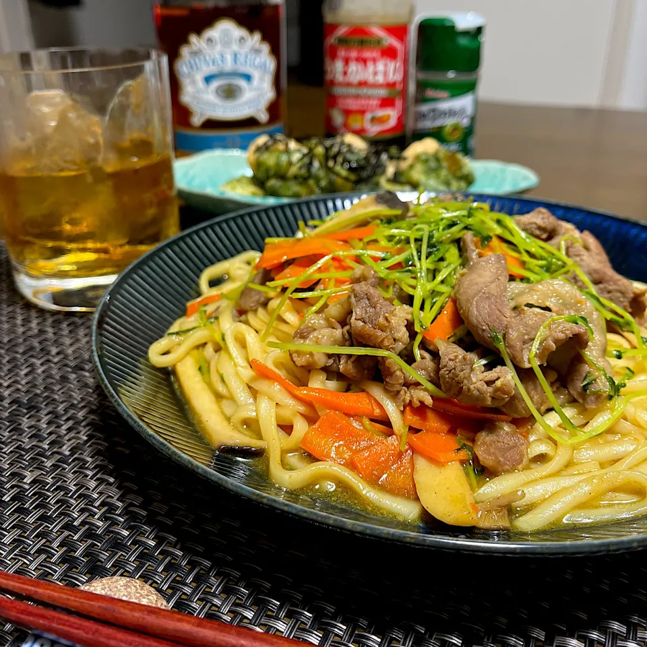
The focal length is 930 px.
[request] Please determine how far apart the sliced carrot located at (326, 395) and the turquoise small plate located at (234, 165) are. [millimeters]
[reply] 266mm.
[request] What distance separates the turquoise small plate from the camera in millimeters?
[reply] 551mm.
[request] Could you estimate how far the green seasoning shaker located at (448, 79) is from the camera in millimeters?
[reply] 570mm.
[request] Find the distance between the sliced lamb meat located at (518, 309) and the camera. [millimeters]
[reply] 315mm.
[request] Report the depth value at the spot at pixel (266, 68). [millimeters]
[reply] 551mm.
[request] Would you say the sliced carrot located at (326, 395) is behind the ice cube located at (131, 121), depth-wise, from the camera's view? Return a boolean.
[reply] False
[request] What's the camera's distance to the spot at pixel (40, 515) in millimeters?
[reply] 291mm.
